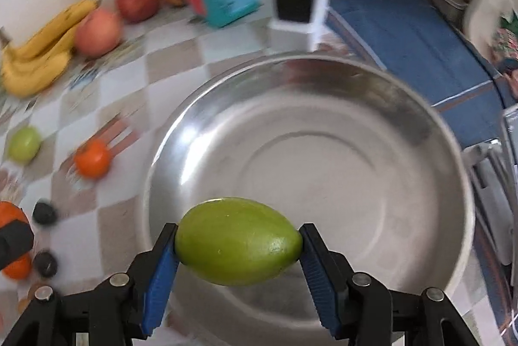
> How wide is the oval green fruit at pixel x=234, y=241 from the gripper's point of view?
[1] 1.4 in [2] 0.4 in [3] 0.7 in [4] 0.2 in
[1]
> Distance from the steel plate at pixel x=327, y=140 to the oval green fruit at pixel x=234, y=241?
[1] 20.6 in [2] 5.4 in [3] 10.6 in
[2]
